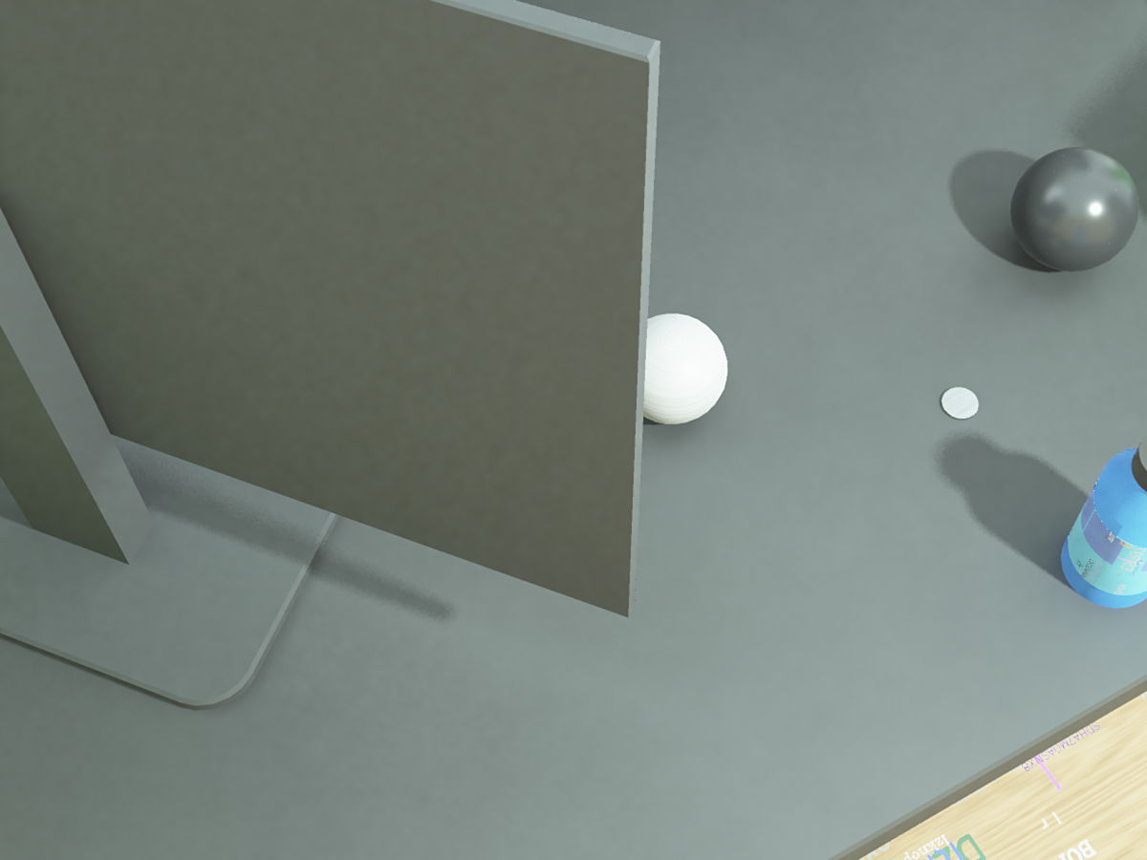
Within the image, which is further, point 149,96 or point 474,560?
point 474,560

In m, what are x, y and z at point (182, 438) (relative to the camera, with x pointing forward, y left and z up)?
(0.756, 0.174, -0.004)

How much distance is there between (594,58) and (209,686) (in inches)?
18.25

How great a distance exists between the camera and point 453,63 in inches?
18.38

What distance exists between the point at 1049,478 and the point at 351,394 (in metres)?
0.40

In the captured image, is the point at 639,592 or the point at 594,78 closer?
the point at 594,78

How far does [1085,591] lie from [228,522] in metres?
0.42

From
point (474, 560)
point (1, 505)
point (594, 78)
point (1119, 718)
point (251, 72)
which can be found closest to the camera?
point (594, 78)

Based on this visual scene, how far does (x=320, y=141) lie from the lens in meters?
0.52

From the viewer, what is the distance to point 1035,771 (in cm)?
145.9

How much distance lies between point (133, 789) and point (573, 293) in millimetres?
391

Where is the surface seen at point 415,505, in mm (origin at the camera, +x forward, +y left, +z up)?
(721, 67, -32)

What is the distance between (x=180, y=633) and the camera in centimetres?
82.5

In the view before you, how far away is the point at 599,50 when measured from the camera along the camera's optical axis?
17.32 inches

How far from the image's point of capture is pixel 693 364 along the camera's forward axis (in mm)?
850

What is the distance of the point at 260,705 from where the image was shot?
0.82 m

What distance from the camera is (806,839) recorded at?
0.78m

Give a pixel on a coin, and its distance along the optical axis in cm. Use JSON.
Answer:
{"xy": [960, 403], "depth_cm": 89.5}
